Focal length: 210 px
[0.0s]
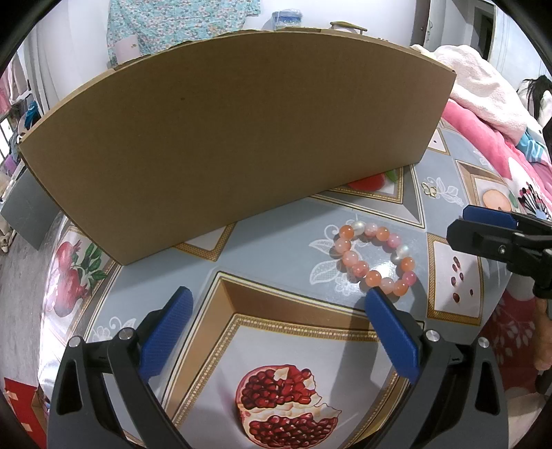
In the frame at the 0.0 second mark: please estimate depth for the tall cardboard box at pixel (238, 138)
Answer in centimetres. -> 8.0 cm.
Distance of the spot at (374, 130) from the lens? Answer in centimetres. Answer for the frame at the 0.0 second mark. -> 10.5 cm.
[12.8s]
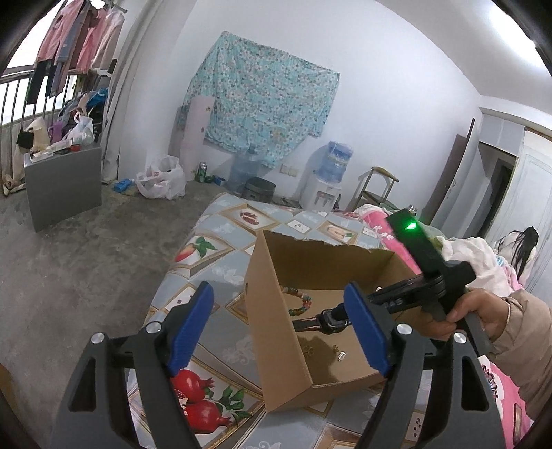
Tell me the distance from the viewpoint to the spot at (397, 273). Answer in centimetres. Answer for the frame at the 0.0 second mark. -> 10.6 cm.
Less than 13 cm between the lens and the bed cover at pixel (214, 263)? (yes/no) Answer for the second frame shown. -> No.
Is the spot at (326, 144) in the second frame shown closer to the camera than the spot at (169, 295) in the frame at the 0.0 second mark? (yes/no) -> No.
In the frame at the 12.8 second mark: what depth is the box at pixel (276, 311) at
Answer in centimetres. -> 17.8 cm.
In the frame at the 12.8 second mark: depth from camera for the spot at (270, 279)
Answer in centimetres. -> 20.1 cm.
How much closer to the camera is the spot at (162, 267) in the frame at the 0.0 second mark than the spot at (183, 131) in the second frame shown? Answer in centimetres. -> 138.8 cm.
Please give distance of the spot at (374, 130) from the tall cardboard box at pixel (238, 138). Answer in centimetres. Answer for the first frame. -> 8.0 cm.
